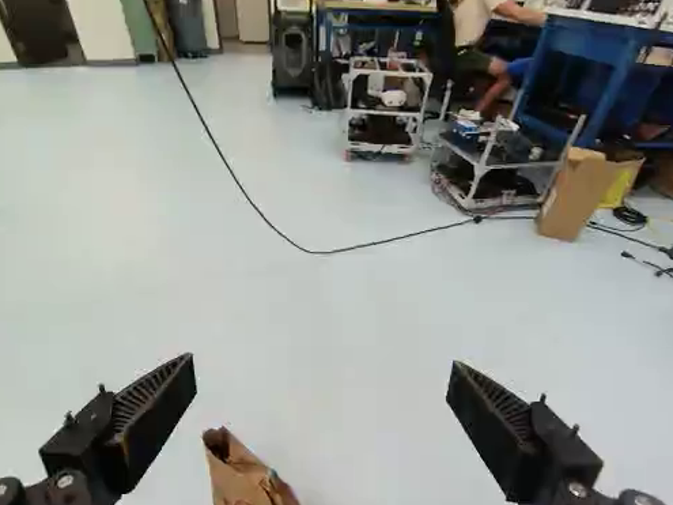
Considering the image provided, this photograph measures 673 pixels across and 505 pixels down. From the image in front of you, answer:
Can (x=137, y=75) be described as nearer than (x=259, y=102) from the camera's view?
No

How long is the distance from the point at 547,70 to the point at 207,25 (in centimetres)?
591.8

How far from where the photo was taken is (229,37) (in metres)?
6.706

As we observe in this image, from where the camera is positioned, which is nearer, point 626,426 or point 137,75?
point 626,426

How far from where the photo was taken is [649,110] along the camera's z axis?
7.232 feet

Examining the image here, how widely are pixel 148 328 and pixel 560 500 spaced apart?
56.78 inches

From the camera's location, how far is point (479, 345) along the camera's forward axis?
129.7 centimetres

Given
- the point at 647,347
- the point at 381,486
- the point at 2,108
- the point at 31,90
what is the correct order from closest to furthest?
1. the point at 381,486
2. the point at 647,347
3. the point at 2,108
4. the point at 31,90

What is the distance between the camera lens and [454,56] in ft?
10.630

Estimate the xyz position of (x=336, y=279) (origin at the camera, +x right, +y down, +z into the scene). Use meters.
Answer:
(-0.007, 0.137, 1.561)

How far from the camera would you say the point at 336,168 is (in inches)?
103.25

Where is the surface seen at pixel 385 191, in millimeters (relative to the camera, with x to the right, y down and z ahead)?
(330, -413, 2364)

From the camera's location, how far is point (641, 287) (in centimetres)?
167.9

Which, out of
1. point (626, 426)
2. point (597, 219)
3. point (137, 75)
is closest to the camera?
point (626, 426)

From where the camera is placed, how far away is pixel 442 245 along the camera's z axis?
6.094ft

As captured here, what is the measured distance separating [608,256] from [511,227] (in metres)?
0.516

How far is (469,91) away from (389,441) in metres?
3.405

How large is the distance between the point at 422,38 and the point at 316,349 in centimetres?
405.0

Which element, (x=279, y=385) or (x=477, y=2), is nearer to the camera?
(x=279, y=385)

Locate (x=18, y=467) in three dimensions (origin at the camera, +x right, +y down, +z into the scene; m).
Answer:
(-0.926, 0.619, 0.799)

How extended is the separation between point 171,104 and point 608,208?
423.4cm

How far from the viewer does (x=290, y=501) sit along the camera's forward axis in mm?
572

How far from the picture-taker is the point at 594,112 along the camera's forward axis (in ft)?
6.507
